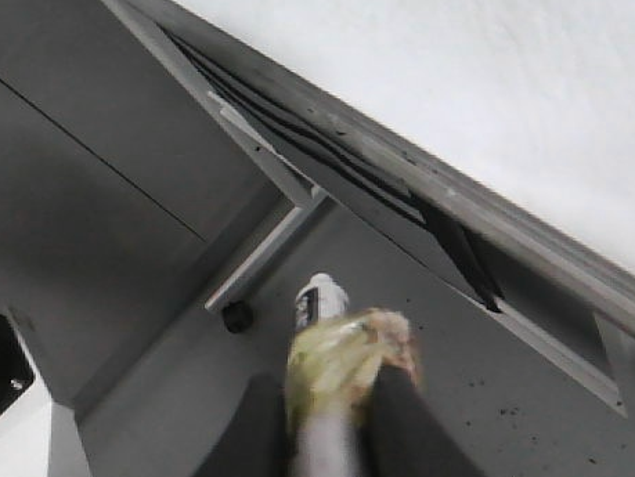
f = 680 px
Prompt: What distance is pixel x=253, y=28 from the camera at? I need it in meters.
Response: 0.372 m

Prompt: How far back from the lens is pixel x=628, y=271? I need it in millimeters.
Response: 231 mm

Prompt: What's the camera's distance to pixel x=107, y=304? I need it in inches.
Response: 51.6 in

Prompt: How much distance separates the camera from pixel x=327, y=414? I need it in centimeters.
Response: 10.2 cm

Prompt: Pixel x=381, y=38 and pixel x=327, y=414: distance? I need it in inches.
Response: 8.9 in

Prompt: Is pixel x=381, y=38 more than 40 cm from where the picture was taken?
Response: Nope

